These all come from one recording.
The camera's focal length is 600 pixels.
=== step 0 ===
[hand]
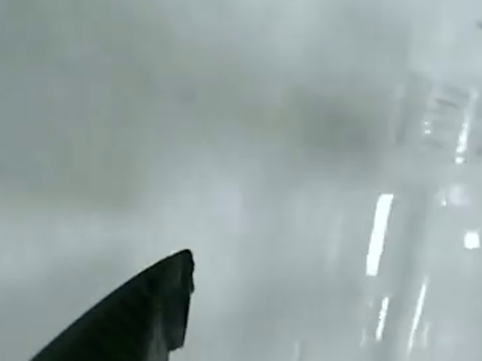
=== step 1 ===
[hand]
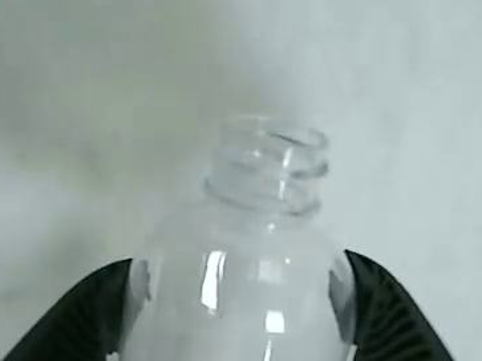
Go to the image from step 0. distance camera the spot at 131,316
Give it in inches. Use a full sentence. From where the picture was taken, the spot at 131,316 is about 4.3in away.
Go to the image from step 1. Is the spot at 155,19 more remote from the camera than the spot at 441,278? no
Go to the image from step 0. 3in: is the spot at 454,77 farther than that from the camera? yes
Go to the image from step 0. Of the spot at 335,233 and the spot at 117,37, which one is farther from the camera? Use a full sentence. Looking at the spot at 117,37 and the spot at 335,233, the one further back is the spot at 335,233.
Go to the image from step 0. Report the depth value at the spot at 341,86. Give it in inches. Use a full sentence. The distance from the camera to the spot at 341,86 is 5.5in.
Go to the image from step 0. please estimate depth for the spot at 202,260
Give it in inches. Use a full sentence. The image puts the spot at 202,260 at a depth of 5.8in.
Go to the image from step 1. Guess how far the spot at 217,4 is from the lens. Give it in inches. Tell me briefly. The spot at 217,4 lies at roughly 5.2in from the camera.
